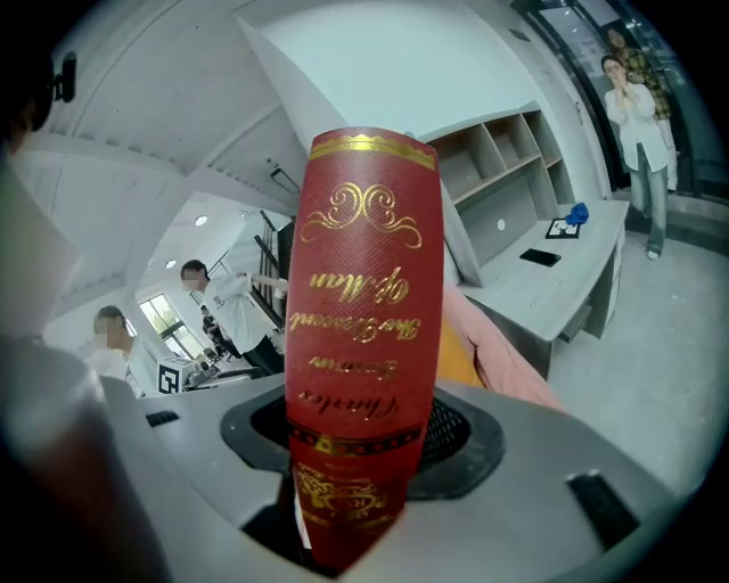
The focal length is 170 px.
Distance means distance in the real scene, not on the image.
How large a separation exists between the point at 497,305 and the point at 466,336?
0.465 ft

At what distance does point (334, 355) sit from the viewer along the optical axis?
0.197ft

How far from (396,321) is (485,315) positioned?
0.56 m

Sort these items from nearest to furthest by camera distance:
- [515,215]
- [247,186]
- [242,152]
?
1. [515,215]
2. [242,152]
3. [247,186]

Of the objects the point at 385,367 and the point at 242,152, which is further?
the point at 242,152

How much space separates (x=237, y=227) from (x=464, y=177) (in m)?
5.56

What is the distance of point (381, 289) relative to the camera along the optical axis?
6.0cm

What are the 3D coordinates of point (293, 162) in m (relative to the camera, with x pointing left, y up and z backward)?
(1.236, 2.236, -2.523)

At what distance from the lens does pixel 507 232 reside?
25.95 inches

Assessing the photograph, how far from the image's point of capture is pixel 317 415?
0.06m

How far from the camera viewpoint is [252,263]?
392.1 cm

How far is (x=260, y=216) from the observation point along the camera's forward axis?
4.83m

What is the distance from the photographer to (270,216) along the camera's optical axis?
4937mm

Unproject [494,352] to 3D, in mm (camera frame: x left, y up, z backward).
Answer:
(-388, -189, -415)

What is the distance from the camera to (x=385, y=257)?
6.1cm

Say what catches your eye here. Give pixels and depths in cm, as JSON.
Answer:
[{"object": "red book", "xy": [361, 285], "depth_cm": 5.9}]

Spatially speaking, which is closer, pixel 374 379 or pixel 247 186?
pixel 374 379

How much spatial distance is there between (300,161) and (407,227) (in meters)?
3.62
